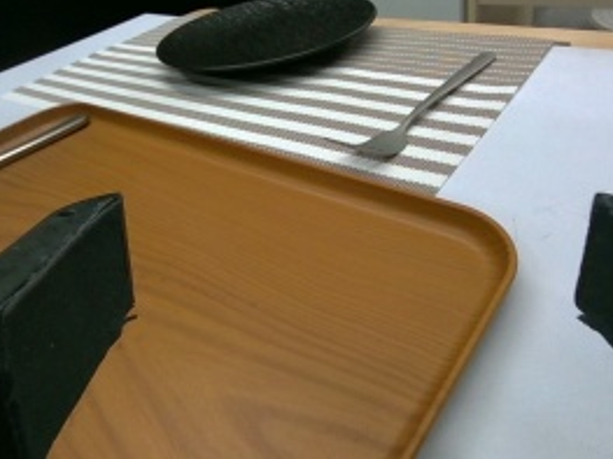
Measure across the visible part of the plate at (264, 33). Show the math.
True span ≈ 20.3 cm
Edge pixels: (157, 54), (376, 10)
Apparent span = √((376 − 157)² + (54 − 10)²) = 223 px
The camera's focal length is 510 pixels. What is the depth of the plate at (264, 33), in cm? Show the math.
Distance = focal length × true span ÷ apparent span = 510 × 20.3 ÷ 223 = 46.4 cm
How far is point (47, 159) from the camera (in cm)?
35.4
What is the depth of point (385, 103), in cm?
35.1
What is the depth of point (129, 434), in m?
0.168
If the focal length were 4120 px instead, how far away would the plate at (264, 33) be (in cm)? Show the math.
Distance = focal length × true span ÷ apparent span = 4120 × 20.3 ÷ 223 = 375.0 cm
